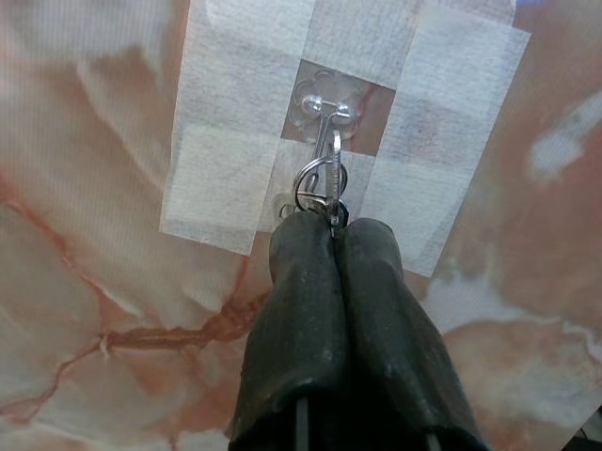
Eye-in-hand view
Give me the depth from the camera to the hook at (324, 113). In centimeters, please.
12
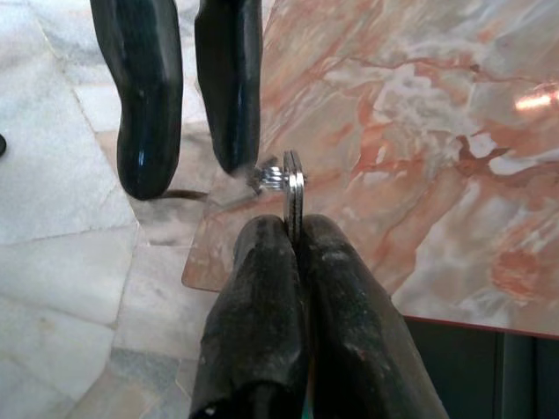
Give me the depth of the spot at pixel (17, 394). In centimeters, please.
70
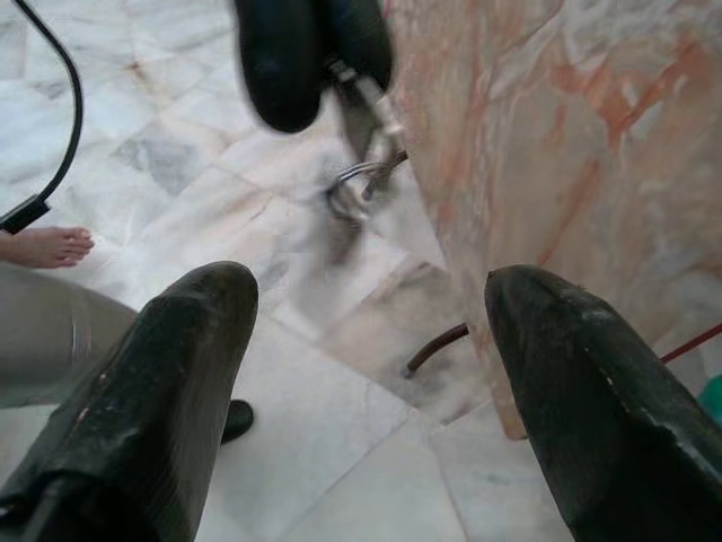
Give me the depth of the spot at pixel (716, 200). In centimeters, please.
32
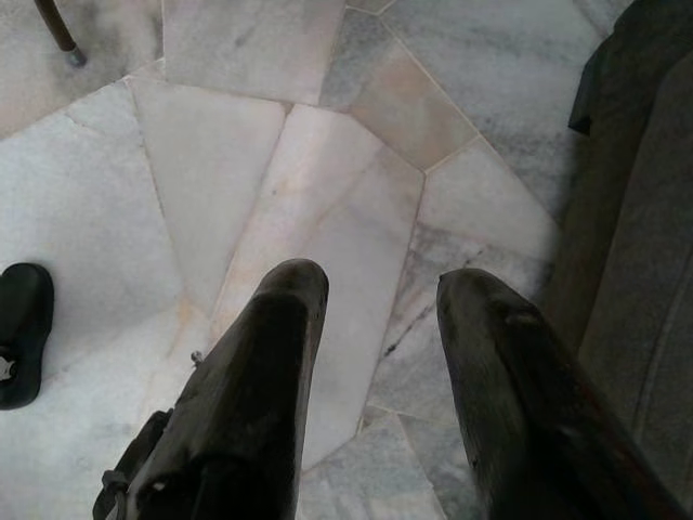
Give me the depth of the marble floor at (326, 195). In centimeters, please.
67
